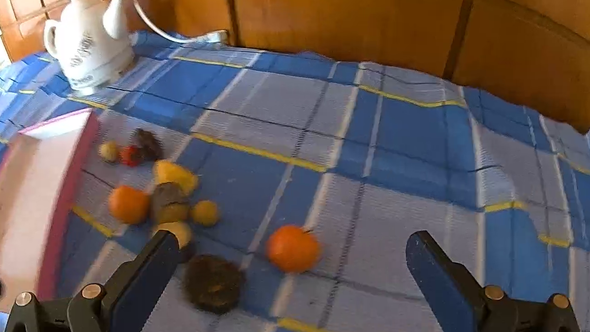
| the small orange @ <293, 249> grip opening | 4cm |
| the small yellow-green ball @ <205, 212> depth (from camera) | 24cm |
